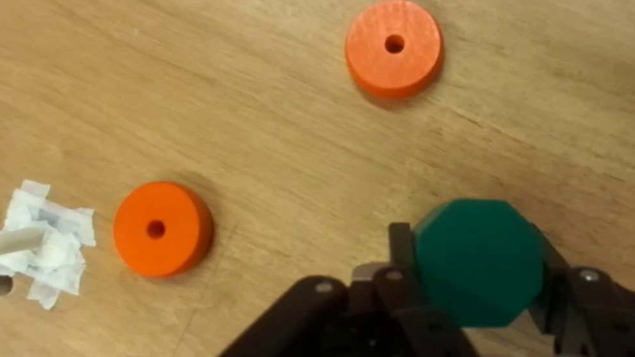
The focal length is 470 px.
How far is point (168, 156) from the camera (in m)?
0.190
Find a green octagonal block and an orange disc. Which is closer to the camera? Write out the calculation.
Green octagonal block: pixel (479, 267), depth ≈ 14.0 cm
Orange disc: pixel (175, 234), depth ≈ 17.6 cm
Compare the depths: 14.0 < 17.6
Answer: green octagonal block
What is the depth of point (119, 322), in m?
0.186
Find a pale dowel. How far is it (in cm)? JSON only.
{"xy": [2, 244], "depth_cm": 17.4}
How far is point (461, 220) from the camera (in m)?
0.144
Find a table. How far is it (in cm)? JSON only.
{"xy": [271, 108], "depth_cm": 18.8}
